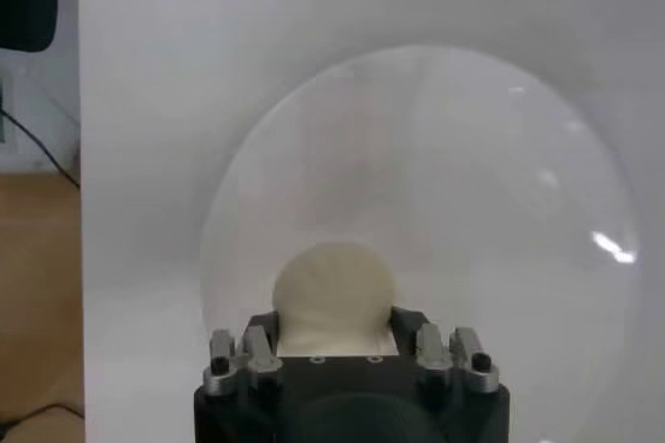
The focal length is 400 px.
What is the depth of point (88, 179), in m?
0.265
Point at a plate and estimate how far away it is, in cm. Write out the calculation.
Location: (496, 193)
Endpoints: (237, 155), (634, 297)
Apparent size = √((634 - 237)² + (297 - 155)²) = 422 px
Actual size ≈ 30.4 cm
Depth = focal length × actual size / apparent size = 400 × 30.4 / 422 = 28.8 cm
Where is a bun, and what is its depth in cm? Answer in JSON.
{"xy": [334, 283], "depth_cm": 22.9}
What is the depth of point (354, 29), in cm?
27.9
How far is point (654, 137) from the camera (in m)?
0.312
